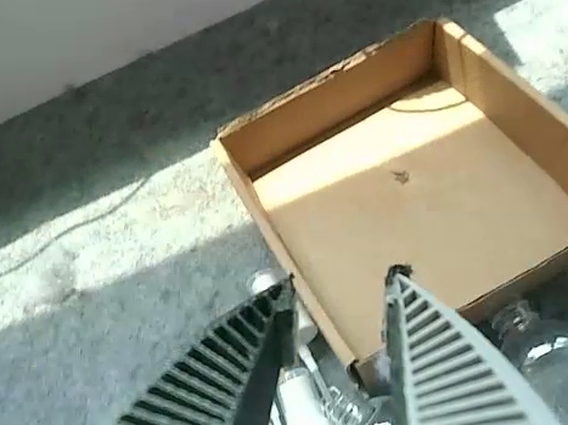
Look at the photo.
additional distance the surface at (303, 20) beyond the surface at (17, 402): 104 mm.
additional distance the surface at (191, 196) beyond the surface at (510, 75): 65 mm.
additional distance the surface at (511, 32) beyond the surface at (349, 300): 69 mm.
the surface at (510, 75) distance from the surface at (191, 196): 193 mm.
